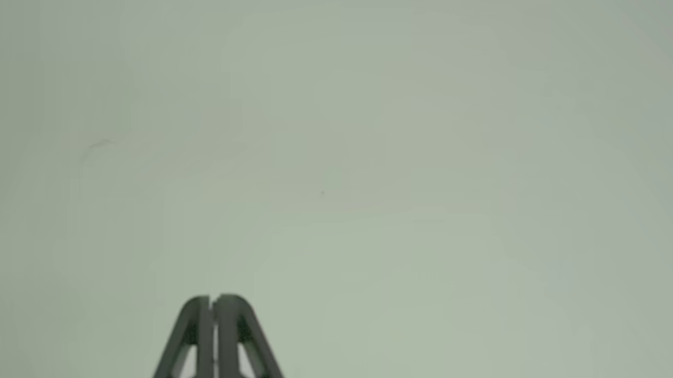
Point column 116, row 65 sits 515 mm from the camera.
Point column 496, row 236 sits 672 mm from the camera.
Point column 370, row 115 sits 590 mm from the camera.
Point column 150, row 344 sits 635 mm from the camera.
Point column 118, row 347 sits 629 mm from the camera.
